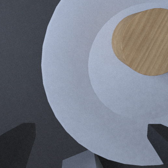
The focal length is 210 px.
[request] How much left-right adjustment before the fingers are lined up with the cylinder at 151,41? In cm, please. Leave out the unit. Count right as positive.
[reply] 4.5
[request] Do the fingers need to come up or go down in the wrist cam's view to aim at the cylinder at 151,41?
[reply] up
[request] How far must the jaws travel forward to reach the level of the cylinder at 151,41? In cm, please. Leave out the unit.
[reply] 4.5
